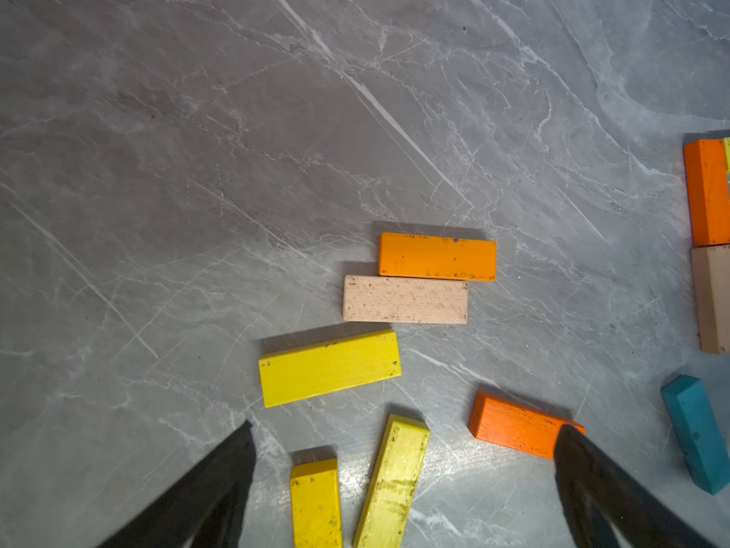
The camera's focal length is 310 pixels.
- How wide is the yellow block at (318,370) where the fingers would close on it?
- Around 3.0 centimeters.
- Could you figure out which of the yellow plank at (312,478) and the orange plank at (509,425) is farther away?
- The orange plank.
- Could you tell me how long the yellow block at (318,370) is in the real world?
- Around 8.7 centimeters.
